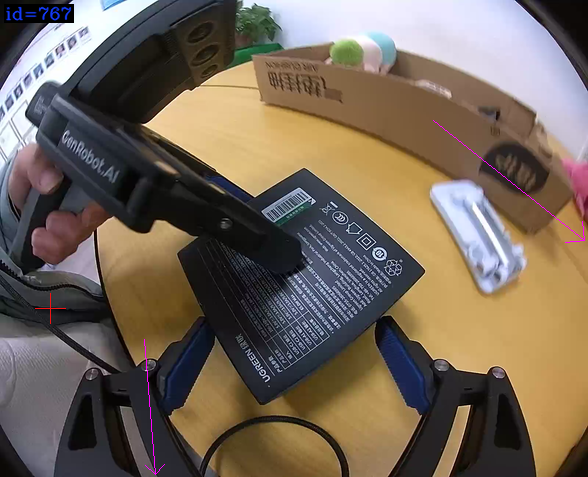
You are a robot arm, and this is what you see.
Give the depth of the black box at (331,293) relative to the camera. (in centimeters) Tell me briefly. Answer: It's about 10.6cm away.
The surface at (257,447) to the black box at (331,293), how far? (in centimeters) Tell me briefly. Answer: The distance is about 11.4cm.
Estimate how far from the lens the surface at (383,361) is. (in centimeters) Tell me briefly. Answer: About 12.7cm from the camera.
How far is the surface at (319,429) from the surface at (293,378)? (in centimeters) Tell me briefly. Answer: I get 5.9cm.
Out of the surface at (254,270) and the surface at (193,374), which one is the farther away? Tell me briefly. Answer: It would be the surface at (254,270).
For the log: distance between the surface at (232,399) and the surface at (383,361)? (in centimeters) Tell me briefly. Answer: The distance is about 10.3cm.
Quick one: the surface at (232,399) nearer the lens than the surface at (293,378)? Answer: No.
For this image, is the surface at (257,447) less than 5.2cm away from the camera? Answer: No.
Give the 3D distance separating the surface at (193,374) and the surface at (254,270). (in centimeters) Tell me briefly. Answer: I get 6.1cm.
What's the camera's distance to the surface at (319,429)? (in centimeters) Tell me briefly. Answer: It's about 10.8cm away.
